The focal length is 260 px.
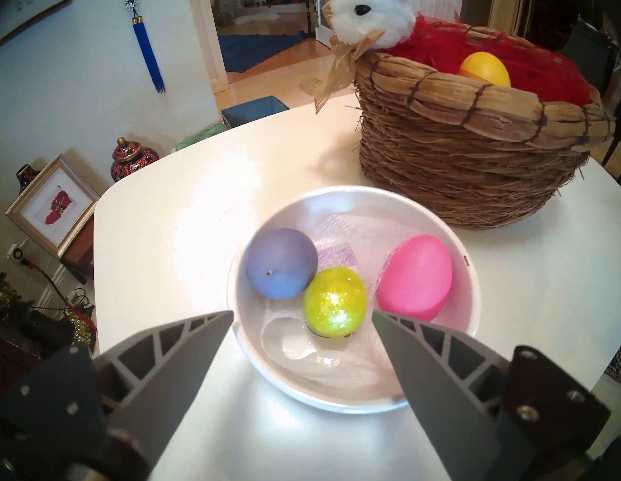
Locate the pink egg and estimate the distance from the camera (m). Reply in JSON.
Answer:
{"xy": [414, 277], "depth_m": 0.139}

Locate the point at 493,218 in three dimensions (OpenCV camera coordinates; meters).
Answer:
(0.151, -0.018, 0.203)

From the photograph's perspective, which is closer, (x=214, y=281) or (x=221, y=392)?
(x=221, y=392)

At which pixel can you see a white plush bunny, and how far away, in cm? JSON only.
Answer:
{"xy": [366, 19], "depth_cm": 15.4}

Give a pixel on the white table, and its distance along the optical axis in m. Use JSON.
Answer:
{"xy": [167, 214], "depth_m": 0.254}

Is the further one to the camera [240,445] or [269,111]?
[269,111]

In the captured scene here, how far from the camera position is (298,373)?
0.125 metres

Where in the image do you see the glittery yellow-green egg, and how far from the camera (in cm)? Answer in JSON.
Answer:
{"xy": [334, 302], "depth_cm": 13.2}

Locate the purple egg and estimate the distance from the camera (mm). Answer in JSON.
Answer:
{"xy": [280, 268], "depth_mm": 140}

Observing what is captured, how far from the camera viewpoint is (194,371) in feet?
0.277

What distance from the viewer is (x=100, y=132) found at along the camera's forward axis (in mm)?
982

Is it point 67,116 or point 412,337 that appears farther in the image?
point 67,116

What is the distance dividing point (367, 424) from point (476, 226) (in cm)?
17.9

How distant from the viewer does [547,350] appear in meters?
0.155

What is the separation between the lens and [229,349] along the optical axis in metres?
0.171

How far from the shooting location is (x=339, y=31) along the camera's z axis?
16.6 centimetres

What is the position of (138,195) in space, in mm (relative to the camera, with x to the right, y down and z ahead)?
(-196, -52, 276)

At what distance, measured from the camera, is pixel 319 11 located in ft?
9.948

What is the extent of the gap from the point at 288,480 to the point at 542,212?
0.313 metres

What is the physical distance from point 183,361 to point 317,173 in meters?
0.235

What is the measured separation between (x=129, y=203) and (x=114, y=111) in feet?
3.596

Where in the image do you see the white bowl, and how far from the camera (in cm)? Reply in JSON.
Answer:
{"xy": [330, 393], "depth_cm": 11.1}

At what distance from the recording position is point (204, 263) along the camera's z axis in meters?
0.215
